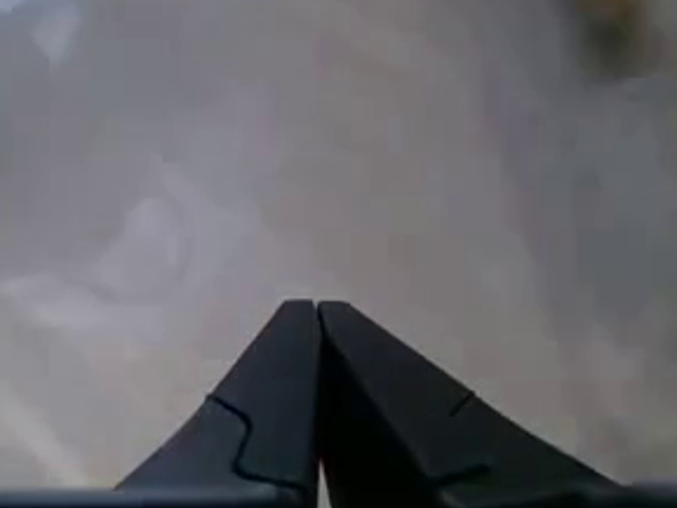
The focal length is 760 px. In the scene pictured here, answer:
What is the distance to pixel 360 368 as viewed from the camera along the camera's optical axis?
0.083 m

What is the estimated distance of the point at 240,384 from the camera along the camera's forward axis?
7.8 centimetres

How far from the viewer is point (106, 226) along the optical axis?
18.7cm

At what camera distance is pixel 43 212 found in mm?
190

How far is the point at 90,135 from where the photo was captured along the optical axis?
0.653ft

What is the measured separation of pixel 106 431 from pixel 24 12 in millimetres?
132

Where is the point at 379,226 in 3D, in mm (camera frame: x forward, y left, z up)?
(183, -9, 7)

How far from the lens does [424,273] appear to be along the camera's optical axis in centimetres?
17.7

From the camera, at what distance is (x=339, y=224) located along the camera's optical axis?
18.4 cm

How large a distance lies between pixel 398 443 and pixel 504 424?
0.42 inches

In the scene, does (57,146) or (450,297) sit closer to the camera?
(450,297)

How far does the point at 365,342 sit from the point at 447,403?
1.7cm

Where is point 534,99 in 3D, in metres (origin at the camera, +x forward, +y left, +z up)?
(0.194, -0.048, 0.039)

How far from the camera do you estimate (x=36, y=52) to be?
21.2cm

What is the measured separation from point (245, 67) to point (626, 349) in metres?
0.116

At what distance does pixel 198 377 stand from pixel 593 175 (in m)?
0.102

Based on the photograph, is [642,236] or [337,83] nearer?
[642,236]

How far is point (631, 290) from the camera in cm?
17.2

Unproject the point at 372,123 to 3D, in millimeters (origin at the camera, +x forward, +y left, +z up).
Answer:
(195, -8, 33)

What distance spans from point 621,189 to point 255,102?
0.092 m

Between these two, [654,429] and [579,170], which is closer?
[654,429]
